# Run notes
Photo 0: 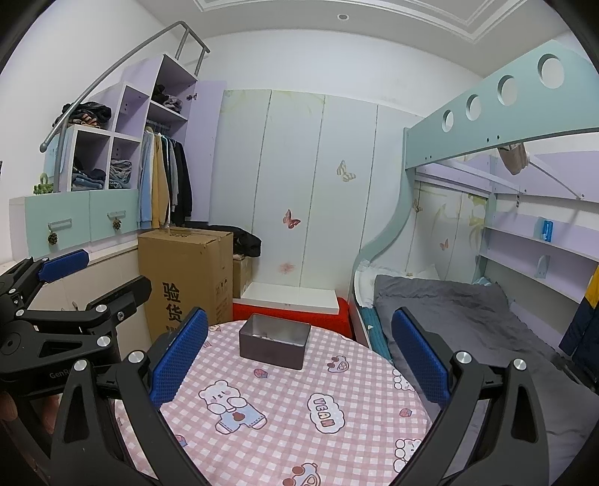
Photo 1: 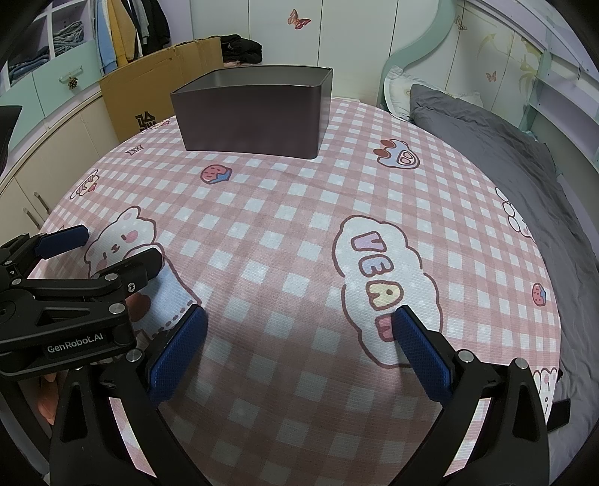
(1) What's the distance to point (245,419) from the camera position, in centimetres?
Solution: around 8.0 centimetres
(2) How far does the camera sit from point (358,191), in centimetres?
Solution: around 16.9 centimetres
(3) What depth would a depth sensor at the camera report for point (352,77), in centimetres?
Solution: around 106.1 centimetres
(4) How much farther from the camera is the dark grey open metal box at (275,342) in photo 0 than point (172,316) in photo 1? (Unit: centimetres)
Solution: 32.6 centimetres
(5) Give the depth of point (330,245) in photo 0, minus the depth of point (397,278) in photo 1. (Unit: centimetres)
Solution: 152.5 centimetres
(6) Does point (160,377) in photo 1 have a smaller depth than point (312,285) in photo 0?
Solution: yes
